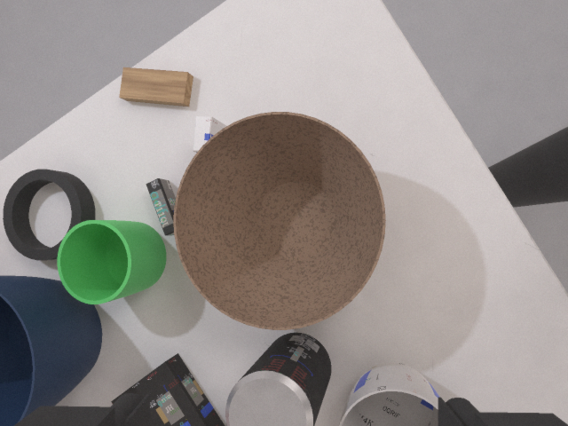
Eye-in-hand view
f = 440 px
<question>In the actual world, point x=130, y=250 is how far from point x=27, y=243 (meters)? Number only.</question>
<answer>0.164</answer>
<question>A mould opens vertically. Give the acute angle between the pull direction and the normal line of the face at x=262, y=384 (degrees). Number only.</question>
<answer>0</answer>
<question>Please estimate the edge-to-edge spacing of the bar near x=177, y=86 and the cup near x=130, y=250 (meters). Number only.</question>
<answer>0.129</answer>
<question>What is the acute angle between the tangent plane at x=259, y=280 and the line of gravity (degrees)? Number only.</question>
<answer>32</answer>
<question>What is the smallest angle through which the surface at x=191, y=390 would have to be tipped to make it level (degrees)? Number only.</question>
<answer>90</answer>
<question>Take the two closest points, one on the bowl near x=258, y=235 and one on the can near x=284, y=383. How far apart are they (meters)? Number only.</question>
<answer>0.024</answer>
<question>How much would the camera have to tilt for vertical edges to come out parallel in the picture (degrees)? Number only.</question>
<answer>77</answer>
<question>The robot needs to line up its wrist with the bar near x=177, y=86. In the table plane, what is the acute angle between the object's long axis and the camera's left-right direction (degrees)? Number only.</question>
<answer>8</answer>
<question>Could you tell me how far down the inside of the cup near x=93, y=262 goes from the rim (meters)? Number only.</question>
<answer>0.067</answer>
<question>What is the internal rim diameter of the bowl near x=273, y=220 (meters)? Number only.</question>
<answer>0.168</answer>
